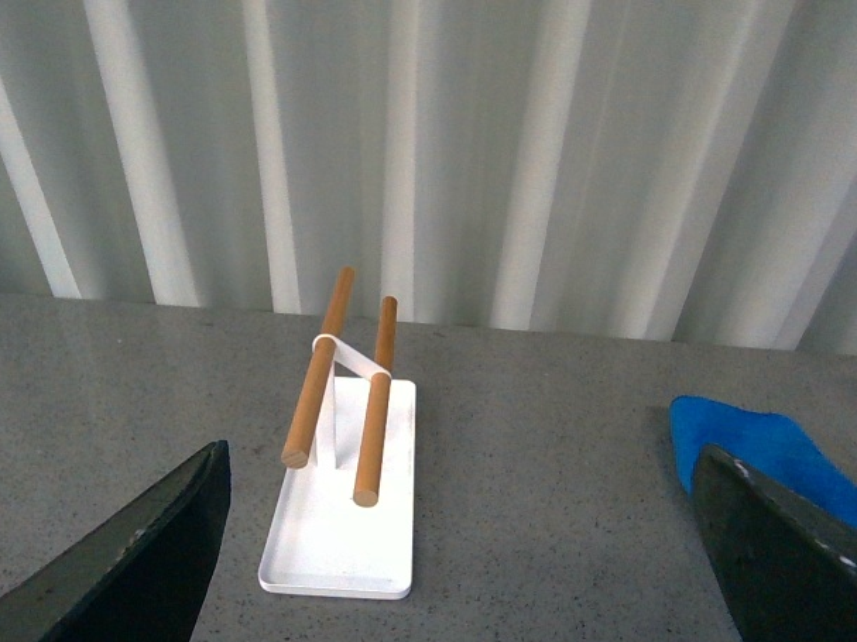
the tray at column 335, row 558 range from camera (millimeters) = 410
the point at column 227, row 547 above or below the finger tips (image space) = below
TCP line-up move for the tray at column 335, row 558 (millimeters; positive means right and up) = -59, -269
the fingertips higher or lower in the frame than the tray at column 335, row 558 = higher
